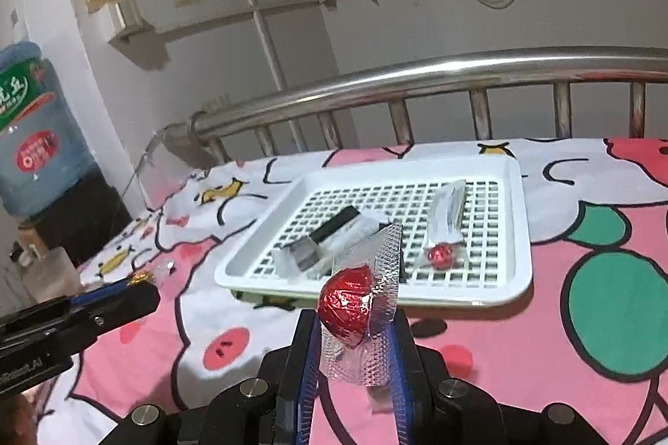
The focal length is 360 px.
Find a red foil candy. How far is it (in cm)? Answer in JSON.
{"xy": [343, 299], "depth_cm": 10.6}
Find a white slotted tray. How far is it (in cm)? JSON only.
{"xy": [495, 270], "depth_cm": 29.9}
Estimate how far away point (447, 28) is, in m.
1.333
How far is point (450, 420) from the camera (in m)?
0.066
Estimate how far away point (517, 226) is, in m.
0.302
